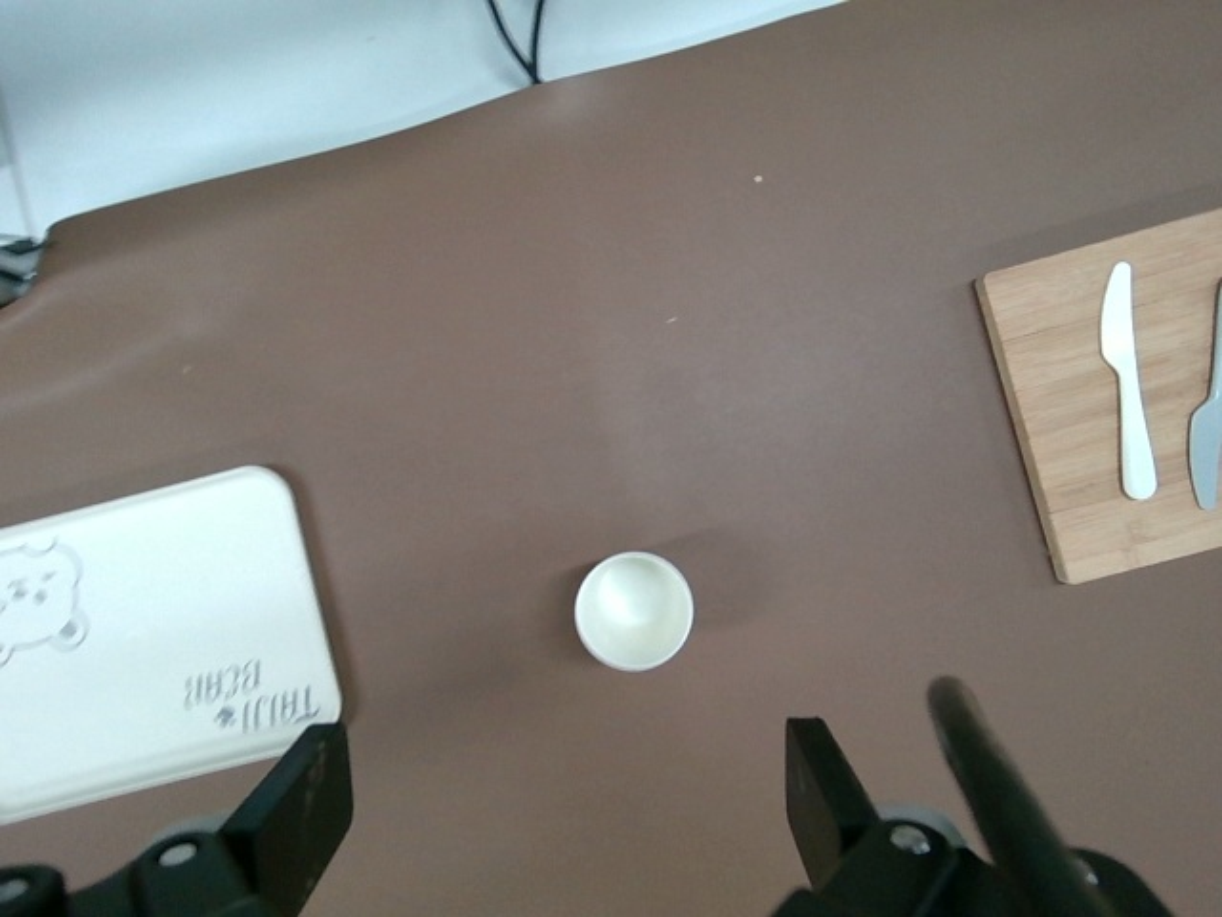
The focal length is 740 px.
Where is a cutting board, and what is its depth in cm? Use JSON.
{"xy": [1068, 413], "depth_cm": 54.1}
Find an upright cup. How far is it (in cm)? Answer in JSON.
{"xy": [634, 608], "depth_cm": 49.8}
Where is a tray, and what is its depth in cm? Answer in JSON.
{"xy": [134, 633], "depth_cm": 57.9}
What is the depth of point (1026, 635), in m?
0.55
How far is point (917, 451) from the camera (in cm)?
55.9
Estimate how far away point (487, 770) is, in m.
0.57
